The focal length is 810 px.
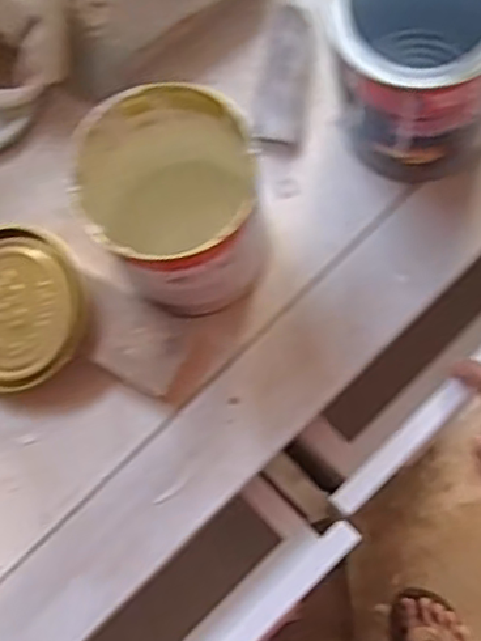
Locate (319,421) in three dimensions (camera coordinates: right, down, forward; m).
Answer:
(0.056, 0.072, 0.565)

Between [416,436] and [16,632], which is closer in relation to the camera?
[16,632]

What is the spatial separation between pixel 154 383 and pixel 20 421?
0.09 m

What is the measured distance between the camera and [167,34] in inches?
23.06

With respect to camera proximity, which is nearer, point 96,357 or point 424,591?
point 96,357

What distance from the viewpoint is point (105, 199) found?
522 millimetres

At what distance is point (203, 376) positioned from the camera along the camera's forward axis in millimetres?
526

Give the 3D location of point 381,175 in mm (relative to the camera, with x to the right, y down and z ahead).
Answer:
(97, -98, 559)

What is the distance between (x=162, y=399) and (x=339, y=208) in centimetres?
17.6

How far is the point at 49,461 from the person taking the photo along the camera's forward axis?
526 mm

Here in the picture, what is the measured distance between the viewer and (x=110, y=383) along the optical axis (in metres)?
0.53

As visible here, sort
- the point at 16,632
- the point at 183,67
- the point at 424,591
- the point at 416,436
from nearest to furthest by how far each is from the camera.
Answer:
the point at 16,632, the point at 416,436, the point at 183,67, the point at 424,591

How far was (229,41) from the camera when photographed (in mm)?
606

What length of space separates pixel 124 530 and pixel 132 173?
22.4 centimetres

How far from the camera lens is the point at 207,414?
521 millimetres

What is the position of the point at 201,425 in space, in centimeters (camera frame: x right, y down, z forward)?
(-2.5, 6.8, 52.0)

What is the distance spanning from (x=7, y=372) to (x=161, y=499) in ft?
0.42

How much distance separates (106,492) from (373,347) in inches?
7.67

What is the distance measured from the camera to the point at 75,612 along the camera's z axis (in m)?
0.48

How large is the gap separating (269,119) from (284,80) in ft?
0.10

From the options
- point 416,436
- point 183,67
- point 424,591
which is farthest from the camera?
point 424,591

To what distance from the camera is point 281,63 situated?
582mm

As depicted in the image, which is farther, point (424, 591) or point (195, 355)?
point (424, 591)
